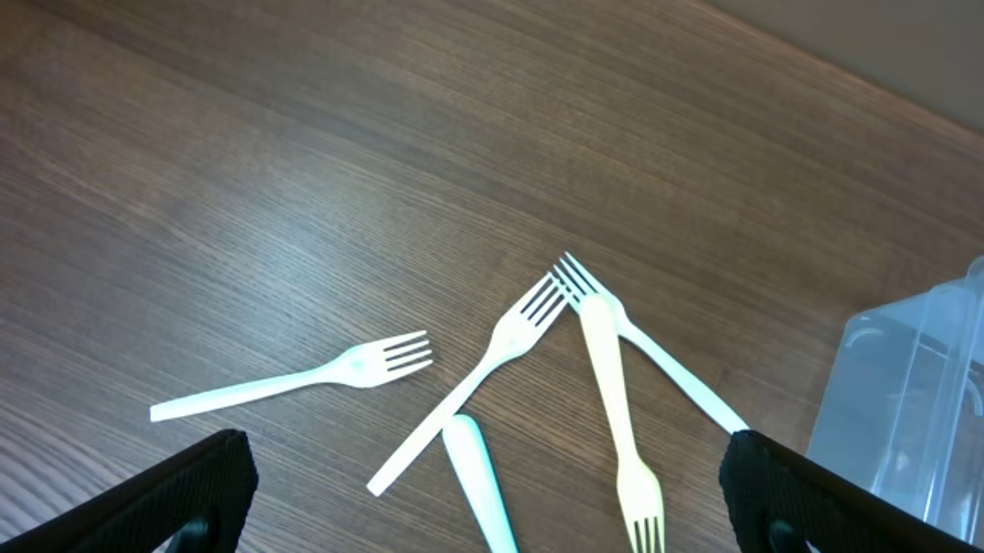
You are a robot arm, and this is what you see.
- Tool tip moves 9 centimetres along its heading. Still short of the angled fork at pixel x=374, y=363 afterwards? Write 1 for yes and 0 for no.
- 1
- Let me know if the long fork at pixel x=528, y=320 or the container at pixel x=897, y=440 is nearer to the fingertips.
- Looks like the long fork.
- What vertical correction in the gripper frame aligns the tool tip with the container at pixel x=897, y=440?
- The gripper's vertical error to the container at pixel x=897, y=440, expressed in its own frame, is 12.0 centimetres down.
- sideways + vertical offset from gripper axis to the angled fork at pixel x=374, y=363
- Shift 7.3 centimetres to the left and 11.1 centimetres down.
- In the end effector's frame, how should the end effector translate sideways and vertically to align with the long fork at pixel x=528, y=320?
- The alignment correction needed for the long fork at pixel x=528, y=320 in the gripper's frame is 2.3 centimetres to the right and 9.7 centimetres down.
